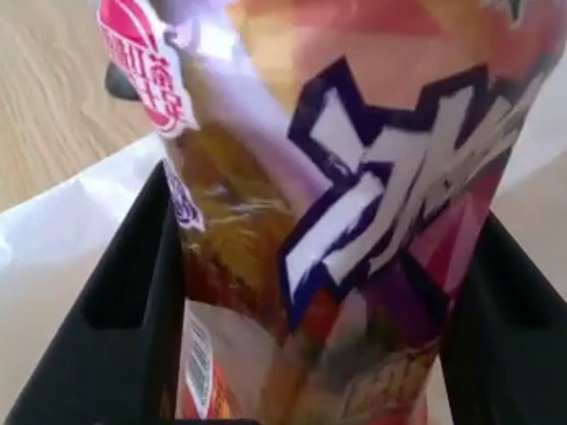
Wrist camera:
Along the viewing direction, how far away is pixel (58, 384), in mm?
70 mm
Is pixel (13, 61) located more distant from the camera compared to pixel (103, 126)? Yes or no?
Yes
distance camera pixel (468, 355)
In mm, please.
88 mm
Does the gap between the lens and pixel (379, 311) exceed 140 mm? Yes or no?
No
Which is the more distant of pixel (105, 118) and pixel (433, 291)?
Pixel (105, 118)
